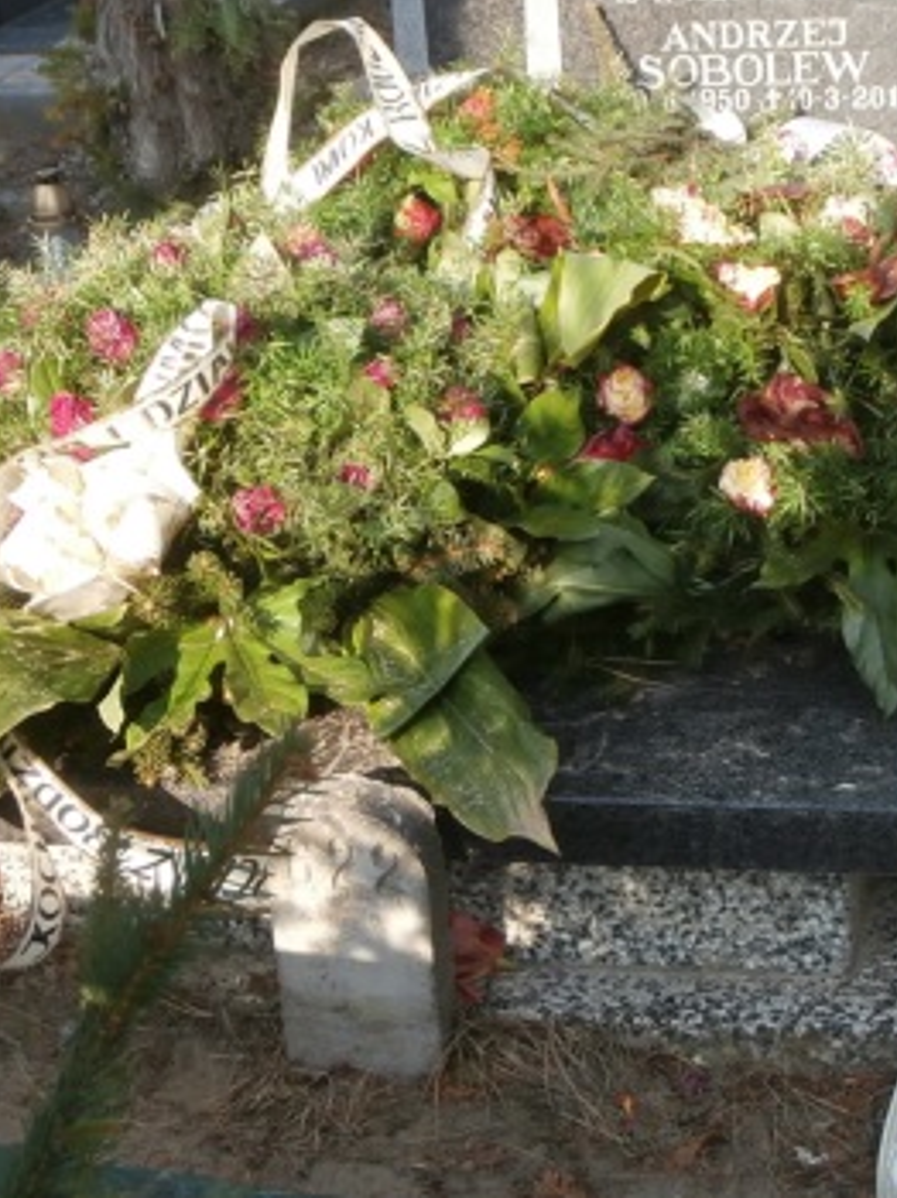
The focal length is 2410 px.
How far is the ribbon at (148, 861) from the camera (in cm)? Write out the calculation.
Opposite edges: (0, 856), (266, 858)
Real size ≈ 24.9 cm
Size in the image = √((266 - 0)² + (858 - 856)²) = 266 px
Distance from the camera = focal length × real size / size in the image = 2410 × 24.9 / 266 = 225.6 cm
